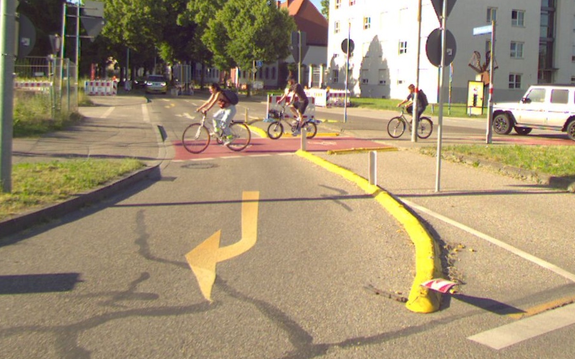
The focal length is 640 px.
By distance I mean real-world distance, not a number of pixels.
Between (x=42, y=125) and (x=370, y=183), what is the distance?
431 inches

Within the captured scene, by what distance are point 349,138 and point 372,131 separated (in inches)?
94.5

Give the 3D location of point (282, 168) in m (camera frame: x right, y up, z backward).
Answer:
(-0.08, 0.20, -12.11)

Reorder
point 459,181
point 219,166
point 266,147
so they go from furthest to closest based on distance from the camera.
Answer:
1. point 266,147
2. point 219,166
3. point 459,181

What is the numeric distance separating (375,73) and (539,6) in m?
16.5

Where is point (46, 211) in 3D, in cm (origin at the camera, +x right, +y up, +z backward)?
(-271, -34, -747)

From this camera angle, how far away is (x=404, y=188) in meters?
9.80

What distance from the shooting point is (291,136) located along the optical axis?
1902cm

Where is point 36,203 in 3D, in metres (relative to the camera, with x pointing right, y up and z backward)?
(-2.97, -0.26, -7.83)

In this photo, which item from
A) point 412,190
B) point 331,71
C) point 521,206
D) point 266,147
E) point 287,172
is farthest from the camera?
point 331,71

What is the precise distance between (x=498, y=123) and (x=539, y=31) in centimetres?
3591

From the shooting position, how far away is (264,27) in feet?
187

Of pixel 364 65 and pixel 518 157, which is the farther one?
pixel 364 65

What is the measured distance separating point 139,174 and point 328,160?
386 cm

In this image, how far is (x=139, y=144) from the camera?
628 inches

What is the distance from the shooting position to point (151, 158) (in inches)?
533

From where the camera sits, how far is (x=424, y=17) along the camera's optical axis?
53965mm

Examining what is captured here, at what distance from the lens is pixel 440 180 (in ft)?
35.0

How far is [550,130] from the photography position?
26075mm

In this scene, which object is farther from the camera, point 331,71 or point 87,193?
point 331,71

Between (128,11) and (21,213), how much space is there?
69.8 meters

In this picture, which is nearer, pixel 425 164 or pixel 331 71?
pixel 425 164

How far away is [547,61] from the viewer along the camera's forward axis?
56.2 meters
